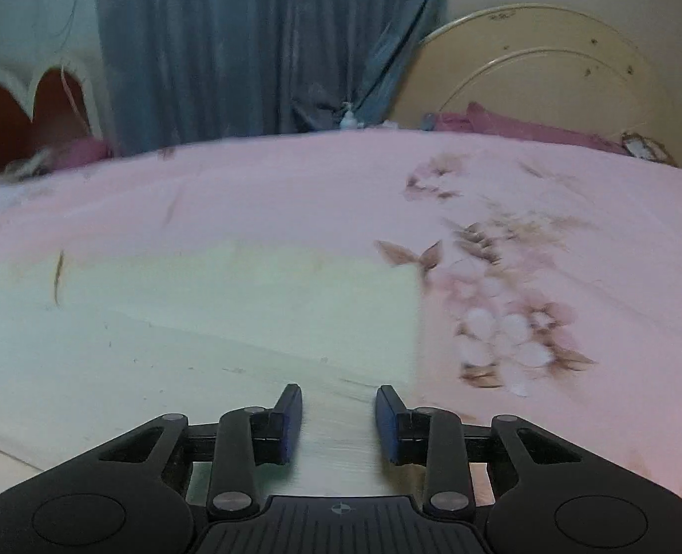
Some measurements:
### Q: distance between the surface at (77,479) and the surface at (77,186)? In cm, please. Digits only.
41.3

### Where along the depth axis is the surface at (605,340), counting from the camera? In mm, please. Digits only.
191

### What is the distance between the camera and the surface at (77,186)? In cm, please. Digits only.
33.9

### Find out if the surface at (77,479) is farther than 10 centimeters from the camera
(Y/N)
N

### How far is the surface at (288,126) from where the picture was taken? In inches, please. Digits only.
52.2

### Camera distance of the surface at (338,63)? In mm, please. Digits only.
1225

